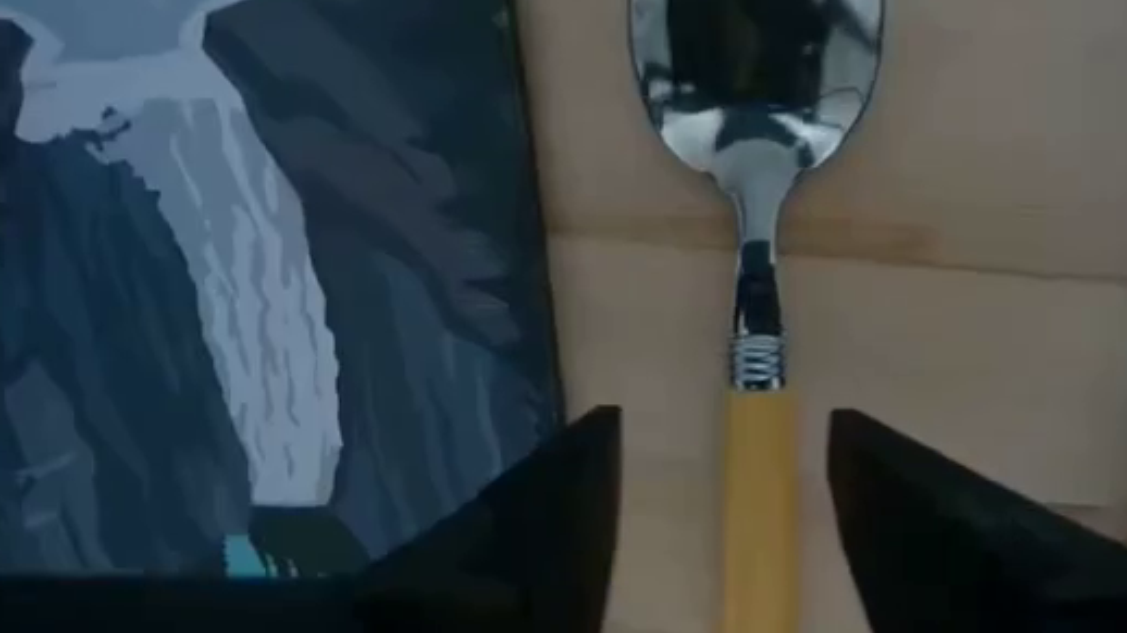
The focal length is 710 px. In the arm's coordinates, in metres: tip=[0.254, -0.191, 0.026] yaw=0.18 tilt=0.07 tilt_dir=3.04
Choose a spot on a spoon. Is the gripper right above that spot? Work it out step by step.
Spoon: pixel (758, 14)
Spot straight below the gripper: (730, 368)
Offset right in the image: about 0.002 m
Offset up in the image: about 0.064 m
Image right, in the arm's axes = (cos(yaw), sin(yaw)) = (cos(0.18), sin(0.18)) = (0.984, 0.179)
Image up, in the arm's axes = (-sin(yaw), cos(yaw)) = (-0.179, 0.984)
Move = offset right * image right + offset up * image up = 0.002 * (0.984, 0.179) + 0.064 * (-0.179, 0.984) = (-0.009, 0.063) m
New position = tip + move = (0.254, -0.191) + (-0.009, 0.063) = (0.245, -0.128) m
Distance to move = sqrt((-0.009)^2 + 0.063^2) = 0.064 m
Lined up (within 0.02 m)? 0.064 >= 0.02, so no
